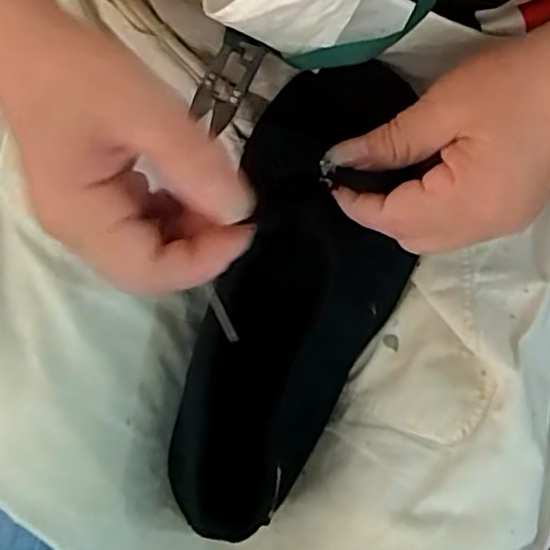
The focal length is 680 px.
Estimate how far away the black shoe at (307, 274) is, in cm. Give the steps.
Edge pixels: (365, 61), (243, 541)
Actual span across the view: about 25.6 cm
Span in the image = sqrt((365 - 243)^2 + (541 - 61)^2) = 495 px
Distance from the camera = focal length * actual span / span in the image = 680 * 25.6 / 495 = 35.2 cm
